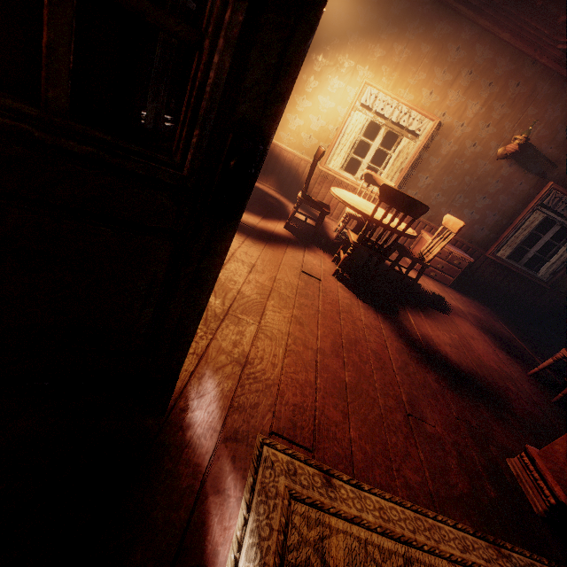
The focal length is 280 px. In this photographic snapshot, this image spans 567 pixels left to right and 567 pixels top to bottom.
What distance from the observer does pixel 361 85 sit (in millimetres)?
4988

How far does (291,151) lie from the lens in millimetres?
5645

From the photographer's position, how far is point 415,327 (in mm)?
3352

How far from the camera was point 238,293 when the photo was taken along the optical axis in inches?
92.0

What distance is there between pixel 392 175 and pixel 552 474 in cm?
506

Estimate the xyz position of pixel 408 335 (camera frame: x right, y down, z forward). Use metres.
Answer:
(1.37, 0.57, 3.11)

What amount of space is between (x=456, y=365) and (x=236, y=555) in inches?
112

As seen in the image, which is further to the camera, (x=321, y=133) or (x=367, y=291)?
(x=321, y=133)

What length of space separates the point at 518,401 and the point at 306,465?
2846mm

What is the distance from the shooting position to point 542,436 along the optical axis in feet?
8.52

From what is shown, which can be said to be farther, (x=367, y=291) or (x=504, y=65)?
(x=504, y=65)

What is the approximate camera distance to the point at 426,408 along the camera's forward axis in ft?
7.14

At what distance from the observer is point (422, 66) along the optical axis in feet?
15.9

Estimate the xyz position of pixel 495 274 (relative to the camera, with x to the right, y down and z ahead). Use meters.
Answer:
(4.64, -0.20, 6.20)

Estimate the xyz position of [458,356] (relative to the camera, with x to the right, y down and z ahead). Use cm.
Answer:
(199, 83, 322)

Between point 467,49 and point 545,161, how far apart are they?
8.09ft

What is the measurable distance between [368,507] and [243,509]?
0.63 meters

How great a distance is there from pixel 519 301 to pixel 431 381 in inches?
220

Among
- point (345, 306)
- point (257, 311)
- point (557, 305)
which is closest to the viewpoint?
point (257, 311)

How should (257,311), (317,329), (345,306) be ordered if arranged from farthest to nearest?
(345,306), (317,329), (257,311)

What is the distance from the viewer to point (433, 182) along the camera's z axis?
560 cm

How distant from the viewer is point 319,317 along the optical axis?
8.48 feet

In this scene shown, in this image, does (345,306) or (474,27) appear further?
(474,27)
